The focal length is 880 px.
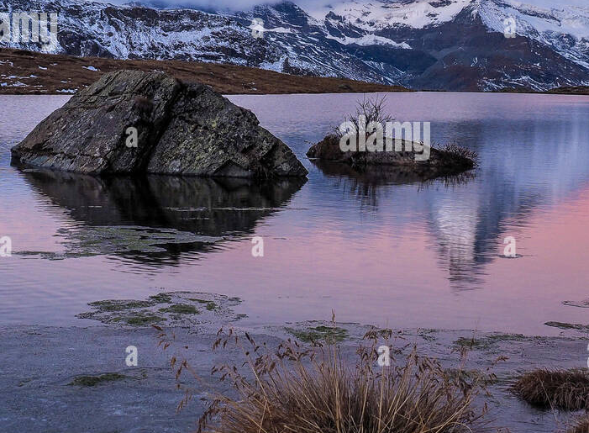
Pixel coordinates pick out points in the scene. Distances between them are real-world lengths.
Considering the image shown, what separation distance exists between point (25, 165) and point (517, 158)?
100.0ft

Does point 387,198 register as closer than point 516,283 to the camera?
No

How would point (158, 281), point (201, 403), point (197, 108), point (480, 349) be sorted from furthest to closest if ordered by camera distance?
point (197, 108), point (158, 281), point (480, 349), point (201, 403)

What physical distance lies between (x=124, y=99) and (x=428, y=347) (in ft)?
104

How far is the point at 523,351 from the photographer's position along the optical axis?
15645 millimetres

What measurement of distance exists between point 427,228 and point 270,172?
47.6ft

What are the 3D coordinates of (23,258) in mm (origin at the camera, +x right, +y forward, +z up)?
(-7039, 24042, -1080)

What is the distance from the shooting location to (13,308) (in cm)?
1872

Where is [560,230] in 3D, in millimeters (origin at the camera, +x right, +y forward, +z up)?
(9198, 29940, -511)

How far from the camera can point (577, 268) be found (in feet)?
77.9

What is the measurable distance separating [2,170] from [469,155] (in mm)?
25595

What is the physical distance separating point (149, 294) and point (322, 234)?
973 cm

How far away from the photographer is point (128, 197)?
121 ft

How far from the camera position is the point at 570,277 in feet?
74.0

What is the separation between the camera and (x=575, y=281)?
22072 mm

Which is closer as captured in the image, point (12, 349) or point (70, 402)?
point (70, 402)

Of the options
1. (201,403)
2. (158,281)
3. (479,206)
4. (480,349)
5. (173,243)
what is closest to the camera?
(201,403)

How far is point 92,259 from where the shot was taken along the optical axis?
79.4 ft

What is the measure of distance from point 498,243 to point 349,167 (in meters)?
22.7

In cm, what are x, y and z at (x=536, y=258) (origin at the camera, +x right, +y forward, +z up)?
(696, 2495, -122)

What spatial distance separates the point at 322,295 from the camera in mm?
20280

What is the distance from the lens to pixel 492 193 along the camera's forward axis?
1579 inches

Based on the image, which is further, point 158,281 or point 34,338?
point 158,281
